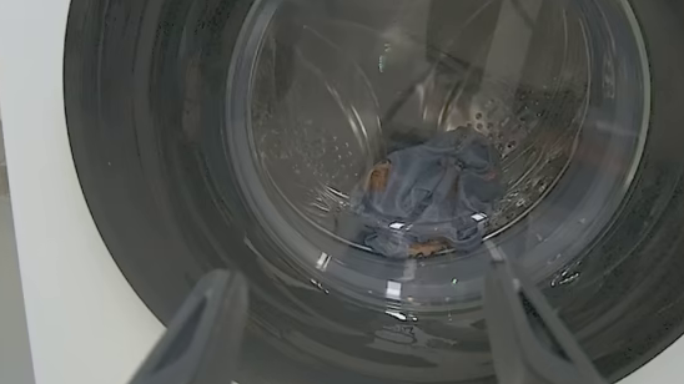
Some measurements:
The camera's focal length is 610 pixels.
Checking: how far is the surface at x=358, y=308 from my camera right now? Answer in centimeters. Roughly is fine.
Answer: 45 centimeters.
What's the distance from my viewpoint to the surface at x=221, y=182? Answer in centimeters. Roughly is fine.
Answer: 42 centimeters.
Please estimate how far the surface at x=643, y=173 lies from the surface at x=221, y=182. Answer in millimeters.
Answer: 283 millimeters.
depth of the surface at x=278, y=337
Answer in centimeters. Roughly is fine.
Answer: 44 centimeters.
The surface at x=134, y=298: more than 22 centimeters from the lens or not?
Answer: Yes.
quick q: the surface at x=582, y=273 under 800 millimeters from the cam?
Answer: Yes.
